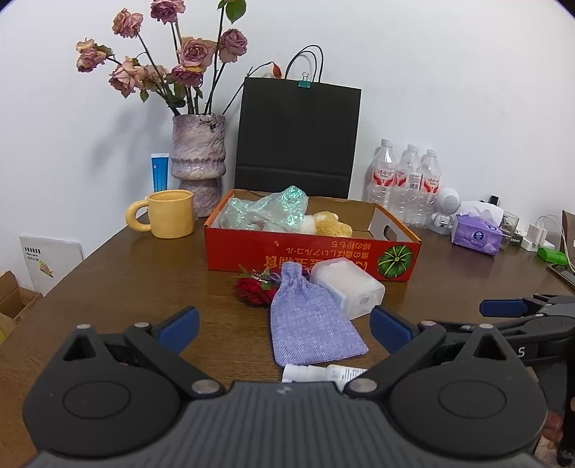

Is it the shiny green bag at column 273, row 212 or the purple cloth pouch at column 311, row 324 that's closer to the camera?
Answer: the purple cloth pouch
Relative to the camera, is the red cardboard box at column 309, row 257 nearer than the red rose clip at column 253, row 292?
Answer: no
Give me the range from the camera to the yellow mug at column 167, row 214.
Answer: approximately 46.3 cm
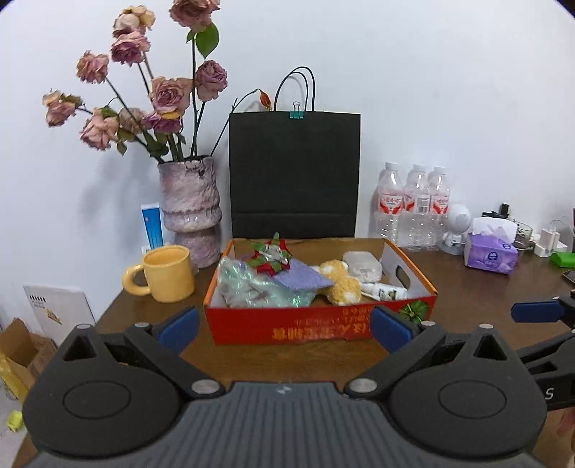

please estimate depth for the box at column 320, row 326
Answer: approximately 34.5 cm
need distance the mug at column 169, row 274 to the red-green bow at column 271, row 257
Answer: approximately 19.0 cm
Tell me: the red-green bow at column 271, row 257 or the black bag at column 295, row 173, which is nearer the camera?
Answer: the red-green bow
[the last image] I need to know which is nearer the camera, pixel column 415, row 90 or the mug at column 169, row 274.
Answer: the mug at column 169, row 274
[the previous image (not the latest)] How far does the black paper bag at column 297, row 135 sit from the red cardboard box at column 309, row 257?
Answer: approximately 28.6 cm
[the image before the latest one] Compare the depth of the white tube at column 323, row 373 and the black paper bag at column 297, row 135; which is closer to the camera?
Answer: the white tube
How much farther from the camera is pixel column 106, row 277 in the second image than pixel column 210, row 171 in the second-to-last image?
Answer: 14.1 cm
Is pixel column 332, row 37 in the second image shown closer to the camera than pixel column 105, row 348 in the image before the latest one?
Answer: no
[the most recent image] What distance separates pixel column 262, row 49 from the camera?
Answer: approximately 49.9 cm
